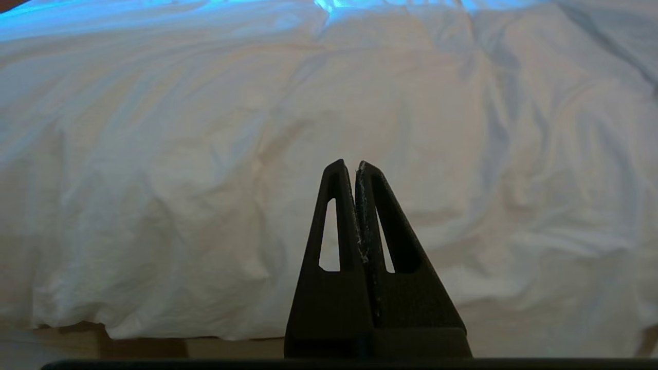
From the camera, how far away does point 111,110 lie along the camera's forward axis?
1.530 ft

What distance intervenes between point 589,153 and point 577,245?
116 millimetres

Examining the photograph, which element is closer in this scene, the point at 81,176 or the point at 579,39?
the point at 81,176

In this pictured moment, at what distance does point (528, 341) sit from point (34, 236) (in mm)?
683

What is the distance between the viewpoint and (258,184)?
1.411 feet

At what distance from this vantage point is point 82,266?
0.449 meters

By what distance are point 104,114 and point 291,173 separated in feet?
0.932

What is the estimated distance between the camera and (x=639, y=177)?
0.390m

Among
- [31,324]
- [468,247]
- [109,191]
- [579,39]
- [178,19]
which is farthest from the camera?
[178,19]

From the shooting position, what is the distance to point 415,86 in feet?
1.512

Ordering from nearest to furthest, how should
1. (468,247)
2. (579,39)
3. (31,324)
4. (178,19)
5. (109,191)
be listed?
(468,247) → (109,191) → (31,324) → (579,39) → (178,19)

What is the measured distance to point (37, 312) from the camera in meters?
0.492

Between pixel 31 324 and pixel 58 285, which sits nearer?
pixel 58 285

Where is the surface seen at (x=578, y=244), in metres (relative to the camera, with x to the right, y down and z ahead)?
(0.291, 0.069, 0.391)

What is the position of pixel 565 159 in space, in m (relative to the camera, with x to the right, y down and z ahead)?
(0.289, -0.033, 0.410)

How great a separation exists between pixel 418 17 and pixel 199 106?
1.609ft

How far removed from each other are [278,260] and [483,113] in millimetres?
336

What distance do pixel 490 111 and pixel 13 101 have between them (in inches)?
26.90

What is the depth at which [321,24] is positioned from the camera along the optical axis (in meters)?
0.684

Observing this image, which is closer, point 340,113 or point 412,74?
point 340,113

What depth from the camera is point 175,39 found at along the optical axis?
23.52 inches

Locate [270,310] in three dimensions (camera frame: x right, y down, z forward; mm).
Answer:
(-89, 178, 477)

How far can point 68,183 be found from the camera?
1.459 ft
